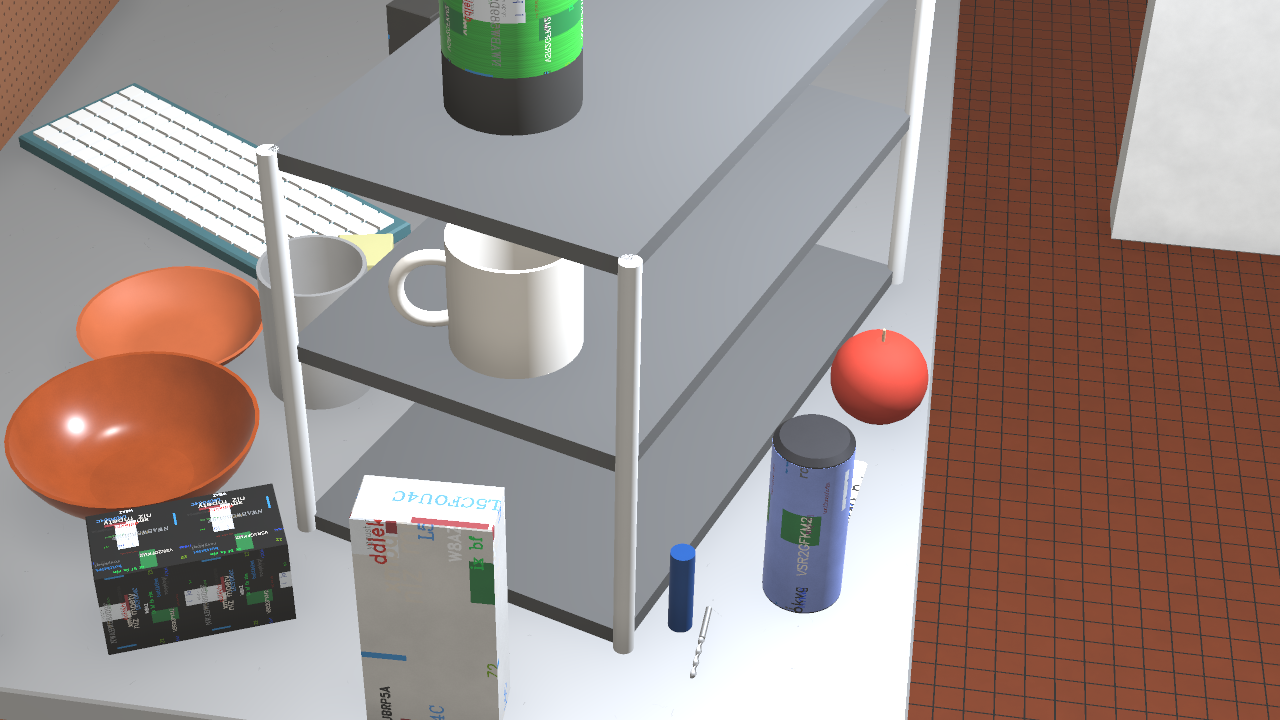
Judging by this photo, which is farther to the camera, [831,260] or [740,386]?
[831,260]

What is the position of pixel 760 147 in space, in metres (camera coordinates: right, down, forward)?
(0.090, -0.159, 1.531)

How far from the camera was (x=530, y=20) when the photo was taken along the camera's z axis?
1.210 m

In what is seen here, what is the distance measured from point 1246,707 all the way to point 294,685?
1.357 m

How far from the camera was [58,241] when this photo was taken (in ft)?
5.566

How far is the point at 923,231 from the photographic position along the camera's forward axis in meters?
1.731

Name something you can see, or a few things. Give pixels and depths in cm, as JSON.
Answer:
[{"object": "can", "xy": [808, 512], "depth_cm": 130.0}]

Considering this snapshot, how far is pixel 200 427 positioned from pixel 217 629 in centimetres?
20.3

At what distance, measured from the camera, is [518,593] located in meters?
1.353

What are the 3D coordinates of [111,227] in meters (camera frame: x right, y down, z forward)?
(-0.444, -0.111, 1.715)

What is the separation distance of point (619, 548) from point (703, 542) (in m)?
0.153

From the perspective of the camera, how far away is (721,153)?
1243mm

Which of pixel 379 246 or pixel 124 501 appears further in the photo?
pixel 379 246

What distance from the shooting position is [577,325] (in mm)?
1306

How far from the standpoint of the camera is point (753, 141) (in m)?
1.273

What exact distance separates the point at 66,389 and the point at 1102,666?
132.7 centimetres

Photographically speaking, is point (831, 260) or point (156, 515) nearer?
point (156, 515)

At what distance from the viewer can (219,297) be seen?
161.4 cm
